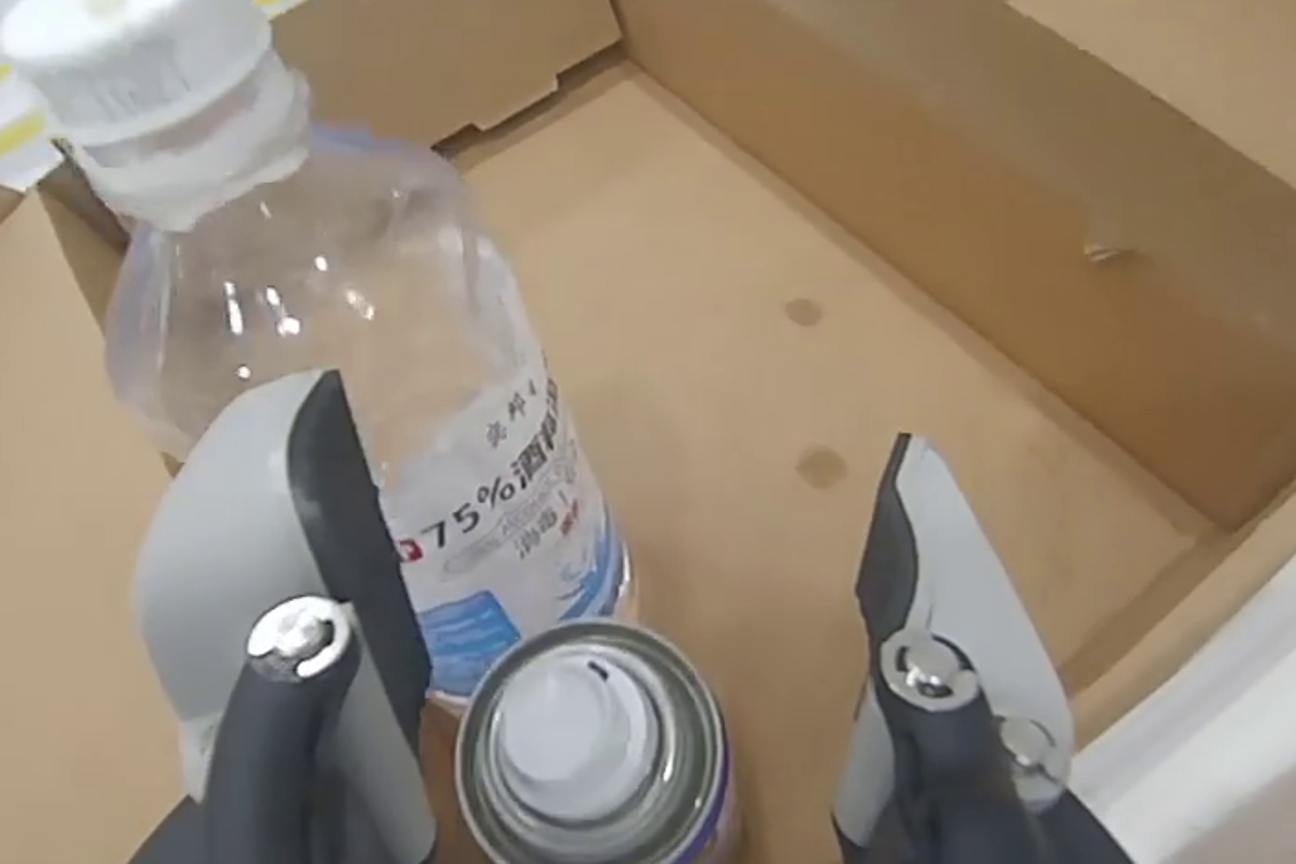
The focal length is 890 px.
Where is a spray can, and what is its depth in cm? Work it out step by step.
Position in the image: (592, 787)
Opposite edges: (454, 777), (731, 757)
Span in the image = sqrt((731 - 454)^2 + (777 - 757)^2) = 278 px
Real span: about 4.3 cm
Depth = focal length * real span / span in the image = 890 * 4.3 / 278 = 13.8 cm
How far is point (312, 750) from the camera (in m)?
0.083
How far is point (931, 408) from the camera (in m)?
0.265
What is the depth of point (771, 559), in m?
0.249
